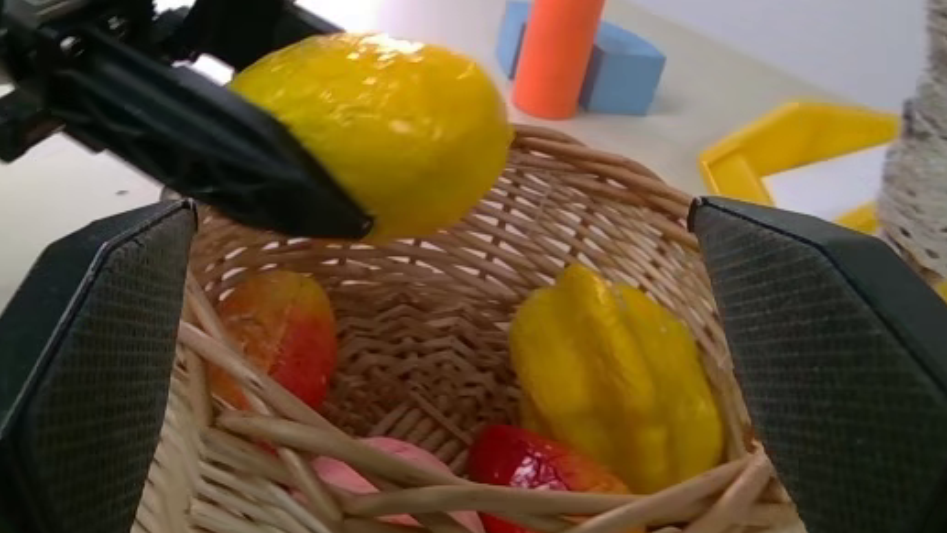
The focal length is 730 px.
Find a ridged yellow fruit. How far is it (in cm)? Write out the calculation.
Pixel: (612, 378)
Edges: (515, 316), (722, 446)
Apparent size = sqrt((722 - 515)^2 + (446 - 316)^2) = 244 px
Actual size ≈ 7.6 cm
Distance from the camera = focal length * actual size / apparent size = 730 * 7.6 / 244 = 22.7 cm
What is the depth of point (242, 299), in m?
0.231
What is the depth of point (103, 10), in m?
0.149
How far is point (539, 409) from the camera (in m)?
0.241
